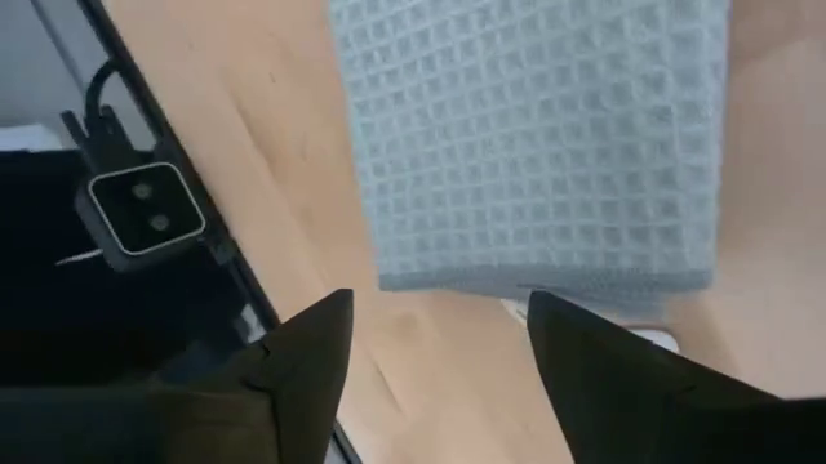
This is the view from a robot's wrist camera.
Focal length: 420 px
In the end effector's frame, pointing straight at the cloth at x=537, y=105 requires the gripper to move up.
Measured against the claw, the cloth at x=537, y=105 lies right.
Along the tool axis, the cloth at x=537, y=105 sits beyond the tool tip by 2.5 centimeters.
